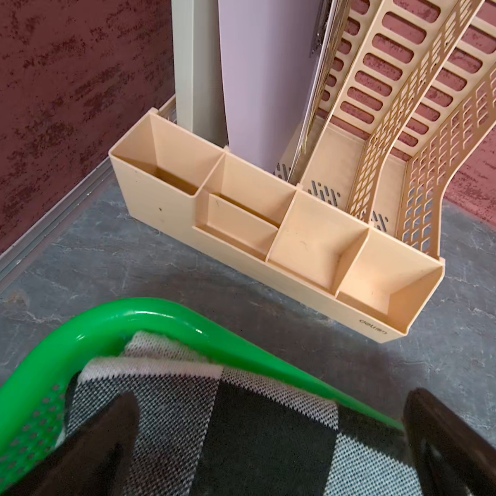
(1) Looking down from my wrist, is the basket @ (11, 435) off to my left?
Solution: yep
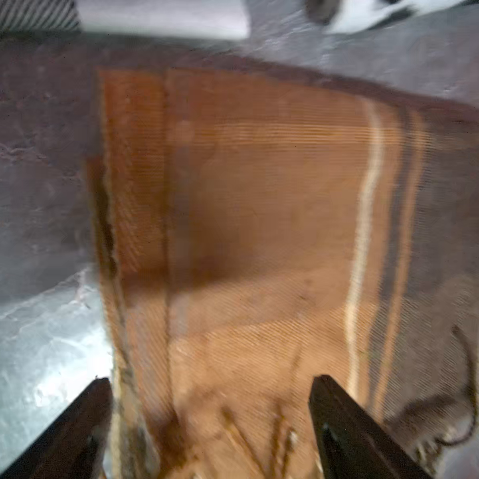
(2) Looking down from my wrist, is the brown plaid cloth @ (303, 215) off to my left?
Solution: nope
